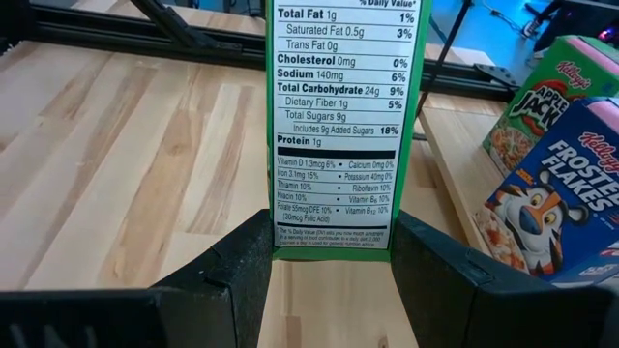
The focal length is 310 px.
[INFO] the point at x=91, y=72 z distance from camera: 0.402 m
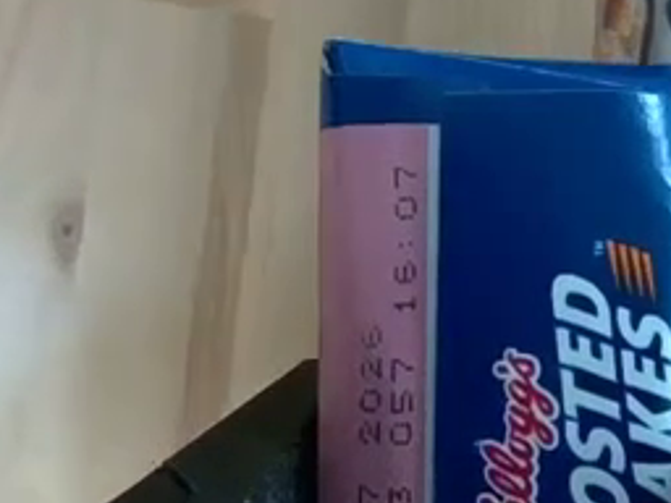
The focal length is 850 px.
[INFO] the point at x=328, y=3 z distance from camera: 0.250 m
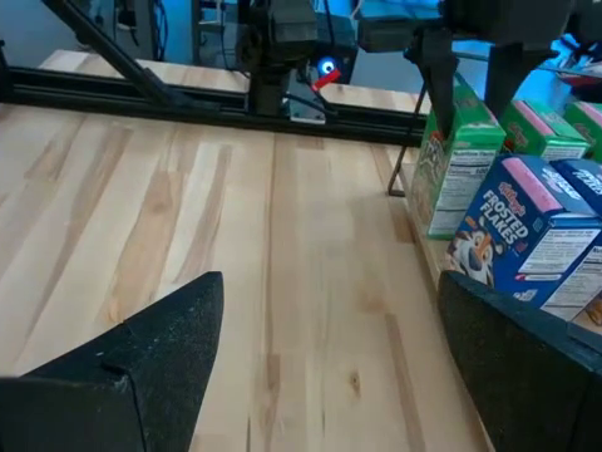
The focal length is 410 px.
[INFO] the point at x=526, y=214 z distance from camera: 0.262 m
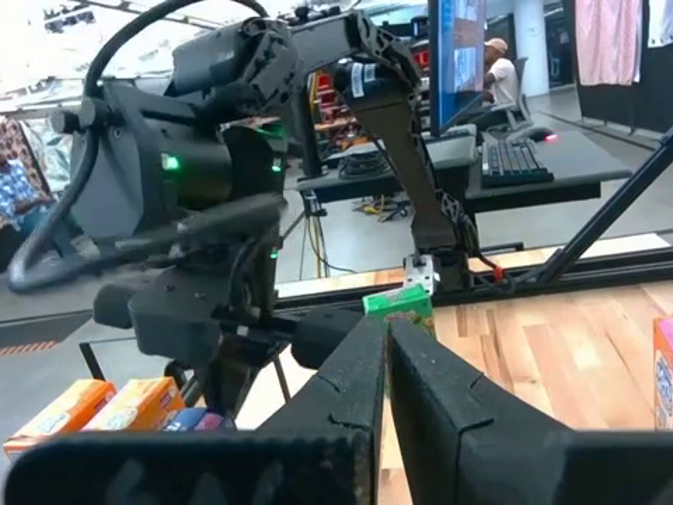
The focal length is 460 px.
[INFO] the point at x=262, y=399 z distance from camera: 0.594 m
